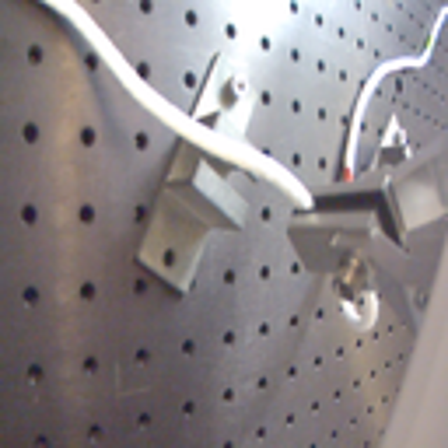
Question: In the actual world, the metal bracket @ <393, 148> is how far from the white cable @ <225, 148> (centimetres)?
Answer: approximately 17.7cm

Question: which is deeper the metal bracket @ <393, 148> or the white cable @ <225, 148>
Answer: the metal bracket

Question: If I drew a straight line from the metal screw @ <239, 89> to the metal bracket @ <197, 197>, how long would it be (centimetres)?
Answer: approximately 5.5cm

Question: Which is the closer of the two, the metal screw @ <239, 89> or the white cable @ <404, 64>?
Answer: the metal screw

